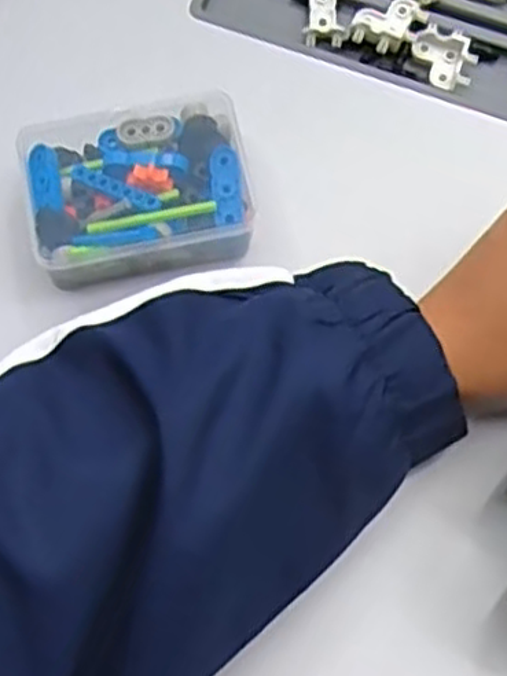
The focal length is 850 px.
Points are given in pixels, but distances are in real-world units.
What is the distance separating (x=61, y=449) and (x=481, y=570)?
0.174 metres

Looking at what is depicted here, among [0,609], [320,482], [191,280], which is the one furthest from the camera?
[191,280]

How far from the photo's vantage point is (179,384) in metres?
0.296

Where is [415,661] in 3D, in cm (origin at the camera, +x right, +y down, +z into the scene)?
(6.2, 12.4, 33.0)

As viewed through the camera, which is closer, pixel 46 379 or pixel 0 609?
pixel 0 609

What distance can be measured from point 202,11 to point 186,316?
18.3 centimetres

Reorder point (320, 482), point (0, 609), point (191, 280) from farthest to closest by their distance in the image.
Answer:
point (191, 280), point (320, 482), point (0, 609)

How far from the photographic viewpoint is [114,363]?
0.309 meters

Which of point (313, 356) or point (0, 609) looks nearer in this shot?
point (0, 609)

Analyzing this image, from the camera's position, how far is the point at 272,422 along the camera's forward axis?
0.292 metres

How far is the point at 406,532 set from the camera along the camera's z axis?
0.346m

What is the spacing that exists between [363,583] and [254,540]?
67 mm

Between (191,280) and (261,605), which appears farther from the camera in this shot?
(191,280)

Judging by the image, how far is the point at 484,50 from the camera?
421mm

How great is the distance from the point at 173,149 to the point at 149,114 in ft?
0.060

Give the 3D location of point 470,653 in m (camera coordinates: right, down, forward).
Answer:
(0.083, 0.122, 0.333)

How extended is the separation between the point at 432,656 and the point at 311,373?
0.125m

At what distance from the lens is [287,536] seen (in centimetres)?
30.0

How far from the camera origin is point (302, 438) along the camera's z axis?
296mm

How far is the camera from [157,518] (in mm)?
284

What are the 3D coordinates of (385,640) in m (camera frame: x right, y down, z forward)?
(0.051, 0.117, 0.331)

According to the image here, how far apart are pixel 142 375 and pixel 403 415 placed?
9.5 cm

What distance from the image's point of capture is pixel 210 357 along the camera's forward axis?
0.999 ft
